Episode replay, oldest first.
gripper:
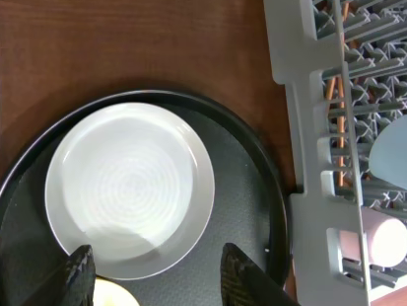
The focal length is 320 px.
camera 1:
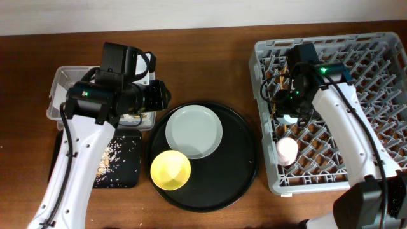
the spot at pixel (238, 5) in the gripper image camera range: 43 centimetres
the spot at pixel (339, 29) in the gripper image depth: 37 centimetres
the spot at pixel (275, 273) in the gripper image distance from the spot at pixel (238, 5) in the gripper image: 36 centimetres
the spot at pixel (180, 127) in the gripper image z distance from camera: 36 centimetres
